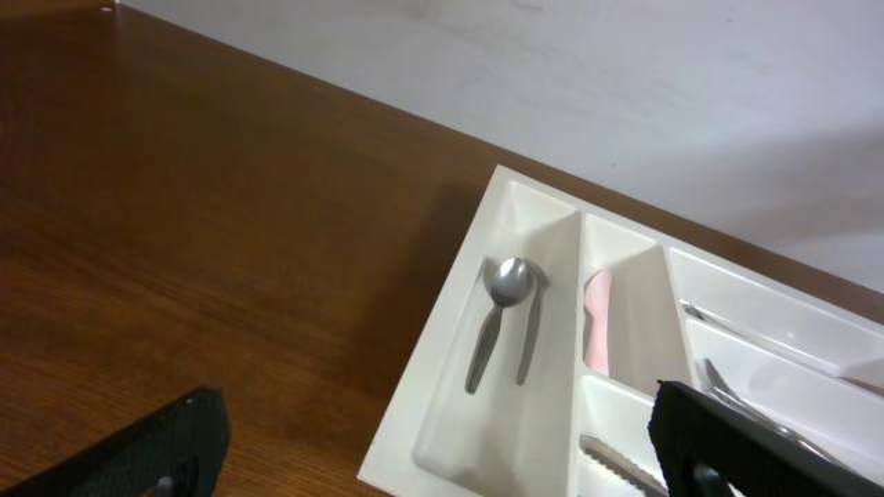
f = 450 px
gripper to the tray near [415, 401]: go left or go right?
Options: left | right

left

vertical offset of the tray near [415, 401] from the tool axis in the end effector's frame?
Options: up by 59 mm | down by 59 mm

down by 59 mm

